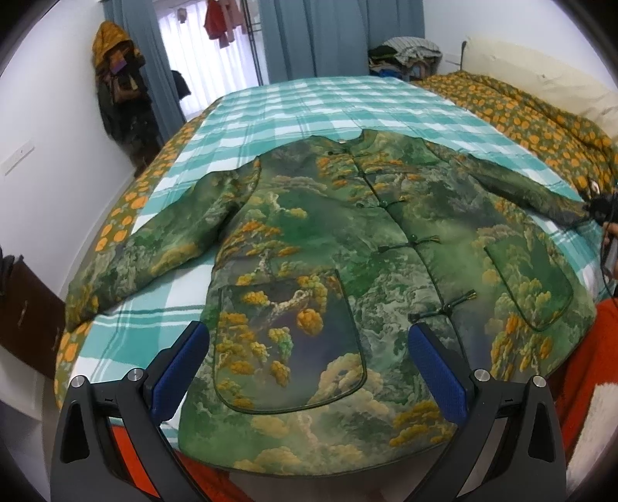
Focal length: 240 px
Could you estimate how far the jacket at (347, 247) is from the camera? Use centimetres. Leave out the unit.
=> 27.4
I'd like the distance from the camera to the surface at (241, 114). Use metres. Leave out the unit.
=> 0.811
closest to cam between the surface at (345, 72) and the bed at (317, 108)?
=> bed at (317, 108)
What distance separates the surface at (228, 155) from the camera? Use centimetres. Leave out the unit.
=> 55.3
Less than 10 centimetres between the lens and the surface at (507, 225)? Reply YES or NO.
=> NO
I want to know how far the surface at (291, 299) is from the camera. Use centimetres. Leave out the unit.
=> 23.1
